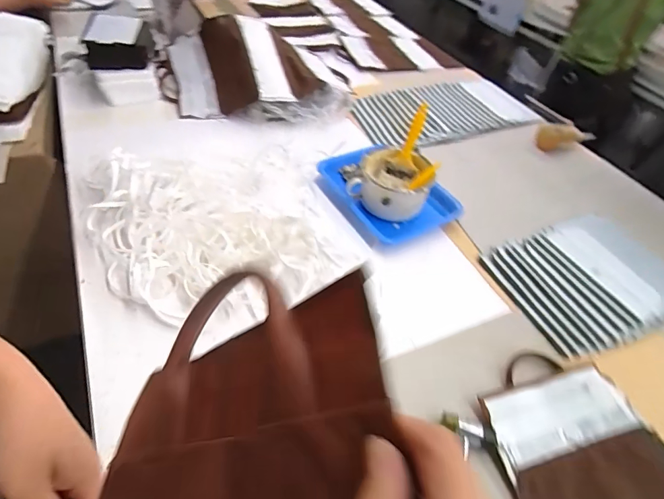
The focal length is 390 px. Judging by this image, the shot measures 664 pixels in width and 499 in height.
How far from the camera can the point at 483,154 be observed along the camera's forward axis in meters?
1.01

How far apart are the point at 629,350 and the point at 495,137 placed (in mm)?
634

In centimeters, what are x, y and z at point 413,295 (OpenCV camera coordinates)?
(14.8, 8.4, 71.2)

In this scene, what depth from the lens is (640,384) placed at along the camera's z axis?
0.60m

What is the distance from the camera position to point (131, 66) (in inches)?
39.50

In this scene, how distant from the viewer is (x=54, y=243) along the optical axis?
104.4 centimetres

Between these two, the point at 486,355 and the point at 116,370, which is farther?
the point at 486,355

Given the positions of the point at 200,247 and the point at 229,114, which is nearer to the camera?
the point at 200,247

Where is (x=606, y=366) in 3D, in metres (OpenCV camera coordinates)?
(0.447, 0.190, 0.634)

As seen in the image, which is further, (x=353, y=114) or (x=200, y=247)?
(x=353, y=114)

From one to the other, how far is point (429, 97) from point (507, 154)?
338mm

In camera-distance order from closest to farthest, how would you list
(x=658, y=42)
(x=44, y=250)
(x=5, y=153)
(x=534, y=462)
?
(x=534, y=462), (x=5, y=153), (x=44, y=250), (x=658, y=42)

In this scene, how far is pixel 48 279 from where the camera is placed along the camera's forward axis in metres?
1.07

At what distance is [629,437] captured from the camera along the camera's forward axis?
55.2cm

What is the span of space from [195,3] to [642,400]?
1312mm

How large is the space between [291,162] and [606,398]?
727 mm

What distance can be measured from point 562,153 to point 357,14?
1.12 metres

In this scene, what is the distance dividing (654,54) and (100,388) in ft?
7.13

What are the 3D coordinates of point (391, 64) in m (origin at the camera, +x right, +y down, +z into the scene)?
(0.227, -0.704, 1.483)

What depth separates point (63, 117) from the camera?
0.96 metres

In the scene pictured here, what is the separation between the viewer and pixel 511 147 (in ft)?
3.40

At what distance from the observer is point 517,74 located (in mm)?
2377

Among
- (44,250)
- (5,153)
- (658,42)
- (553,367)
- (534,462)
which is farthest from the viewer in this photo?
(658,42)
